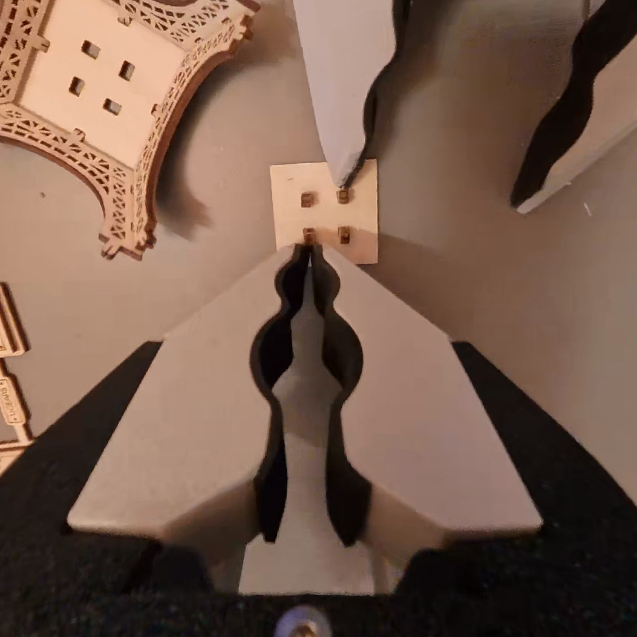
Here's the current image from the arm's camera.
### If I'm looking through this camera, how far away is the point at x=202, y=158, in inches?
5.7 inches.

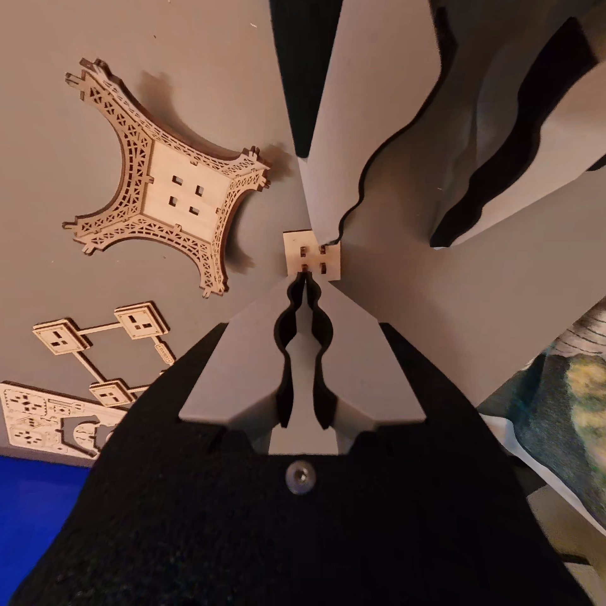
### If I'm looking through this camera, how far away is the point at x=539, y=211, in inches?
5.6 inches.

